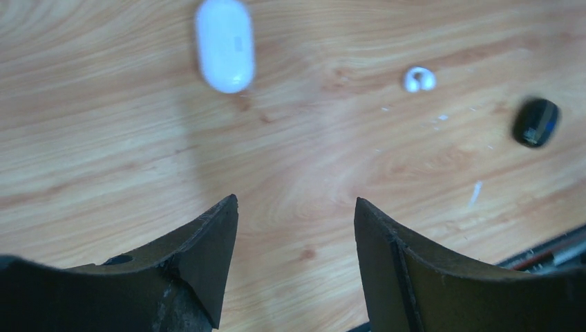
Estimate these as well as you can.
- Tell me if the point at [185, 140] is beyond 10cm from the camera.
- Yes.
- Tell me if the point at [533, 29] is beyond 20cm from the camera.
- Yes.
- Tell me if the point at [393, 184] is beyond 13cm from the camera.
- Yes.
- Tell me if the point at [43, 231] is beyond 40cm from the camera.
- No.
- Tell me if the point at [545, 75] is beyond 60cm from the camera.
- No.
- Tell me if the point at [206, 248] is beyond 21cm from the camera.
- No.
